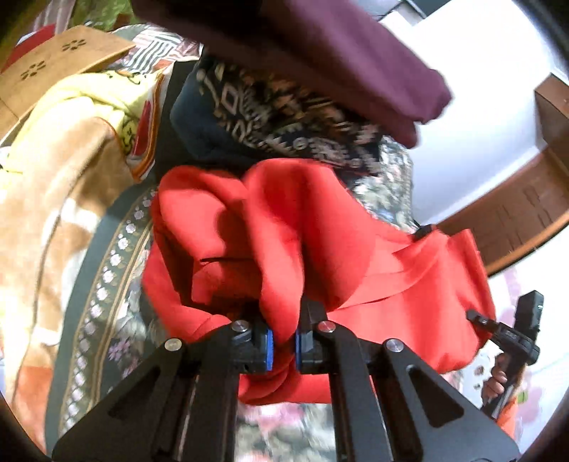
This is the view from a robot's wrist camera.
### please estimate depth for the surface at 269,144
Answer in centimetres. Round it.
about 19 centimetres

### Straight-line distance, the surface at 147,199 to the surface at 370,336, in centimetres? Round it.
about 27 centimetres

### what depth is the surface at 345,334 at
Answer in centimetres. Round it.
about 8 centimetres

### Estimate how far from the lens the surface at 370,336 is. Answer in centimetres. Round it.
about 14 centimetres

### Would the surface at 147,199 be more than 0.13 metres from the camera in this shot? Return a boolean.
true

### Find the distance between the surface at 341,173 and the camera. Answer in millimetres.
about 239 millimetres

